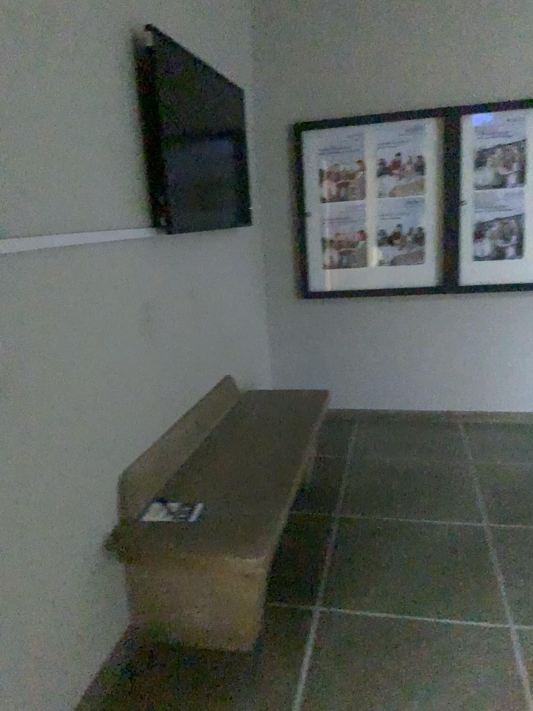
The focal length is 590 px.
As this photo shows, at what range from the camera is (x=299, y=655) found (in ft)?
6.49

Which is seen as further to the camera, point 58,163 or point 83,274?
point 83,274

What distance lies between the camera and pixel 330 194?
386cm

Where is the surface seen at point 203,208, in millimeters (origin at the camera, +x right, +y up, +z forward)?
(-294, 654, 2775)

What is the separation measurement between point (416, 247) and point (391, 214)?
268 mm

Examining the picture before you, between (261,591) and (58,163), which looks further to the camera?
(261,591)

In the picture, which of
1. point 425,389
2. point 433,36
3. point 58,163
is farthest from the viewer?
point 425,389

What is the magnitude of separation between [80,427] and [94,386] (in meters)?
0.15

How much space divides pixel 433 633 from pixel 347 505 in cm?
95

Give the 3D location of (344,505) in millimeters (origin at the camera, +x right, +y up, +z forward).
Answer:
(395, -790, 2959)

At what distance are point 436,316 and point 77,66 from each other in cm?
277

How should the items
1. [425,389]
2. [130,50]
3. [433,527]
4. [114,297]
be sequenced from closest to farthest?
1. [114,297]
2. [130,50]
3. [433,527]
4. [425,389]

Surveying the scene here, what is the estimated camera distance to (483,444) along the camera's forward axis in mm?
3615

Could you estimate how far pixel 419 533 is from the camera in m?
2.67

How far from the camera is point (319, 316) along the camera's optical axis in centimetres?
406

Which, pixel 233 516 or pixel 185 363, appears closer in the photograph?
pixel 233 516

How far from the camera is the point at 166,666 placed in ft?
6.41

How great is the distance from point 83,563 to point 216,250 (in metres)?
1.87

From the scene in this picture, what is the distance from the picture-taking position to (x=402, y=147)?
3.69 m

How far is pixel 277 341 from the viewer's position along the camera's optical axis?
13.6 ft

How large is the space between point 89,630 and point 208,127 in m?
2.21

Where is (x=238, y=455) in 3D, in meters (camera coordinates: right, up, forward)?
(-0.11, -0.46, 2.50)

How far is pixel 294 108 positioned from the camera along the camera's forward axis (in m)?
3.79
